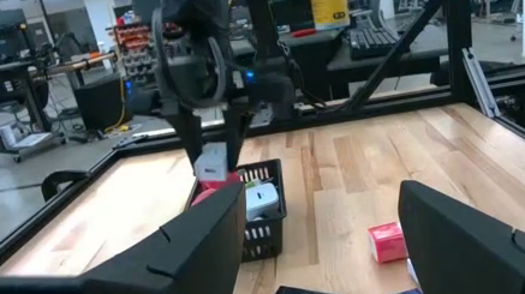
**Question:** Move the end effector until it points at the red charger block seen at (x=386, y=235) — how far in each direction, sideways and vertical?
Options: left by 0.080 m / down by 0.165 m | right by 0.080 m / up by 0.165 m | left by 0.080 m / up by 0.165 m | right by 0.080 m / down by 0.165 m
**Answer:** right by 0.080 m / down by 0.165 m

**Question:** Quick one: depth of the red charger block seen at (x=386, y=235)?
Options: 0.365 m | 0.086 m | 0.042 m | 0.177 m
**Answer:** 0.365 m

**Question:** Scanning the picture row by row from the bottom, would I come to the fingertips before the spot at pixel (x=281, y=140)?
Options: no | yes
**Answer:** yes

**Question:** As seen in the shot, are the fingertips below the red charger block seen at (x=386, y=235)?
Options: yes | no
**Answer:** no

